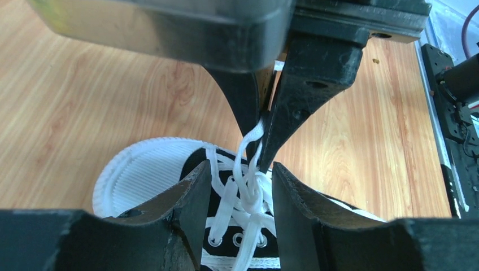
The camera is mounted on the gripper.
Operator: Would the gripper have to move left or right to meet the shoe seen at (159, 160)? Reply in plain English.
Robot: The answer is left.
